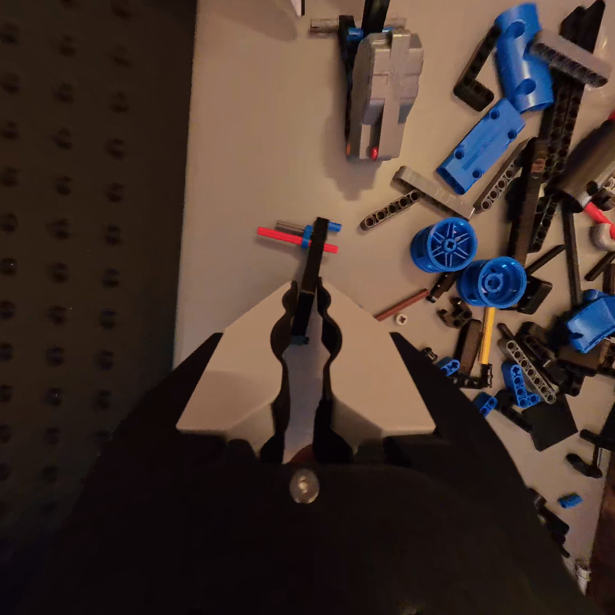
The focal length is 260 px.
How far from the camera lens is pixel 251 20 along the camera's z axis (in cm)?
14.7

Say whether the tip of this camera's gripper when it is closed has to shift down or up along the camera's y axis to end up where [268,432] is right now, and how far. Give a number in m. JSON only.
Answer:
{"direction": "down", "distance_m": 0.050}

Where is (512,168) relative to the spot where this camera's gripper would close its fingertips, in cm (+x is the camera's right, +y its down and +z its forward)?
(12.7, -7.2, 0.8)

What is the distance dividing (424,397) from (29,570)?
8.91 inches

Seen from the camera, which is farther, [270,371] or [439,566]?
[270,371]

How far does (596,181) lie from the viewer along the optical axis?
16.1cm

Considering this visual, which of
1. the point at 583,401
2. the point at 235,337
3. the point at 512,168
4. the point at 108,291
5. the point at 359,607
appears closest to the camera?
the point at 359,607

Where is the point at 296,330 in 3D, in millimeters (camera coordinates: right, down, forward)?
(-6, 13, 145)

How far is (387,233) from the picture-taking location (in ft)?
0.542

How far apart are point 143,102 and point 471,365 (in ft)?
0.791

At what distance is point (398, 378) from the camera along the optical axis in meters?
0.077

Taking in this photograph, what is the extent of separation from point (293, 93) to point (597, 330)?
247mm

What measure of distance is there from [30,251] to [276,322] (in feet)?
0.434

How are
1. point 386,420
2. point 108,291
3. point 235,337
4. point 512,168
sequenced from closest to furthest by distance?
point 386,420, point 235,337, point 108,291, point 512,168

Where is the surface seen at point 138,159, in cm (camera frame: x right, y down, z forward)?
(-8.6, -7.5, 13.1)

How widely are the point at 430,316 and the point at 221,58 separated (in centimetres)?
19.9

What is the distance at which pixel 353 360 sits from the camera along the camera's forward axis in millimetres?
83

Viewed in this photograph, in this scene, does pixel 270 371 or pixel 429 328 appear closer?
pixel 270 371

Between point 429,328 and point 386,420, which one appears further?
point 429,328

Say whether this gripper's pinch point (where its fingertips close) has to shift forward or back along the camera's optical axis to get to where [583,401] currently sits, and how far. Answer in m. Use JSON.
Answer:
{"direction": "forward", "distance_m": 0.034}

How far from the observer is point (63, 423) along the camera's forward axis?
0.135 m

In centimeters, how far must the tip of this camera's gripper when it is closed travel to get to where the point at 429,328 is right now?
8.9

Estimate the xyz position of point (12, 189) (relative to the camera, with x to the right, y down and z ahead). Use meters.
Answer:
(-0.142, -0.057, 0.125)

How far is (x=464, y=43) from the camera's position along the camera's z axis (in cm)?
16.0

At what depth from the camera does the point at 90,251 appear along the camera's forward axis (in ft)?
0.428

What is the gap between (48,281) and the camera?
129 mm

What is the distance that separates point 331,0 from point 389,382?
215 mm
